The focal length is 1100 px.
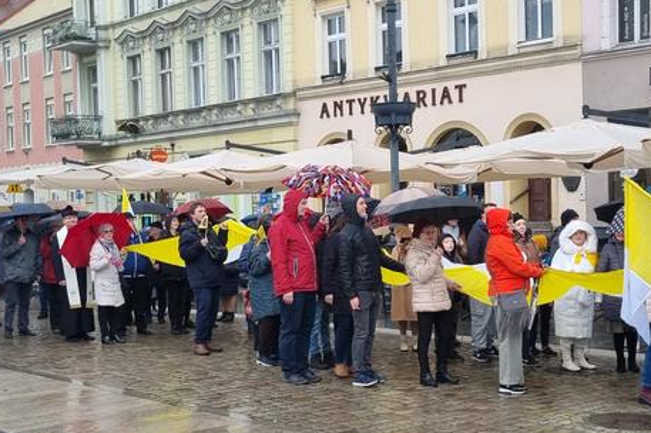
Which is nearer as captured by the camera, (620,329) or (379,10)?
(620,329)

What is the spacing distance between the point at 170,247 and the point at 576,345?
6.69 meters

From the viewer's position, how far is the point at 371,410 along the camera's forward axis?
9710 mm

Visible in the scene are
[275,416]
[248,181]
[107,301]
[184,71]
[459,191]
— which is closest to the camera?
[275,416]

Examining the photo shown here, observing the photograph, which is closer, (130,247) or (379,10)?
(130,247)

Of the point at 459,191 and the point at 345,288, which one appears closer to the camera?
the point at 345,288

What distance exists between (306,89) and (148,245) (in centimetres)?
1680

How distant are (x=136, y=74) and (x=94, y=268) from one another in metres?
27.1

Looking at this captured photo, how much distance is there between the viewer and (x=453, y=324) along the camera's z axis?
11667mm

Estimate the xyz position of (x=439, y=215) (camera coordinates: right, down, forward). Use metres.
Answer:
(1.20, -0.01, 11.56)

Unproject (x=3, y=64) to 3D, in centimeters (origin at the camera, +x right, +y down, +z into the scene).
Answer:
(-1551, -731, 5376)

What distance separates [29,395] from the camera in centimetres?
1114

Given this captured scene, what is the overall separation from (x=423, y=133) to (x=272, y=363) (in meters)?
16.5

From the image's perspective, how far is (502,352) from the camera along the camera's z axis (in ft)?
33.9

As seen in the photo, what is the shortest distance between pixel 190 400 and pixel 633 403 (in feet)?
13.4

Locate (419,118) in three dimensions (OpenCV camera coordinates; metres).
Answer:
(2.43, -2.52, 28.43)

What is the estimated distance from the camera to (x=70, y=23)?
141 ft

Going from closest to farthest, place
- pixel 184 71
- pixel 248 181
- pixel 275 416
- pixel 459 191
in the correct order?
pixel 275 416, pixel 248 181, pixel 459 191, pixel 184 71

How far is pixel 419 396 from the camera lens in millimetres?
10318

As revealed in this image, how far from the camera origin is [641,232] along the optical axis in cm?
878

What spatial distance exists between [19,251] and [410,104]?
647 centimetres

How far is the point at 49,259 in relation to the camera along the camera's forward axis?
1642cm

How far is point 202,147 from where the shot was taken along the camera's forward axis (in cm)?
3693
